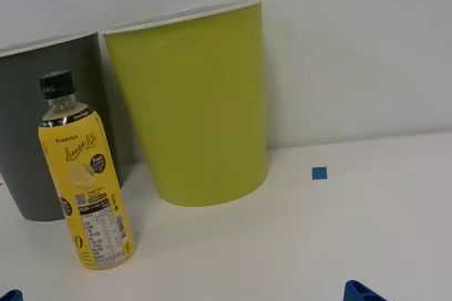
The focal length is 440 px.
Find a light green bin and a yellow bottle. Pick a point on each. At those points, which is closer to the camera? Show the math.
Light green bin: at (196, 99), depth ≈ 49.0 cm
Yellow bottle: at (78, 155), depth ≈ 41.4 cm
Depths: 41.4 < 49.0
Closer: yellow bottle
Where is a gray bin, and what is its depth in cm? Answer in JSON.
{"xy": [6, 99], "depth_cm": 51.0}
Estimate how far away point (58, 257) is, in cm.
50.9
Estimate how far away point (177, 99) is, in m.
0.49
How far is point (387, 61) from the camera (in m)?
0.61
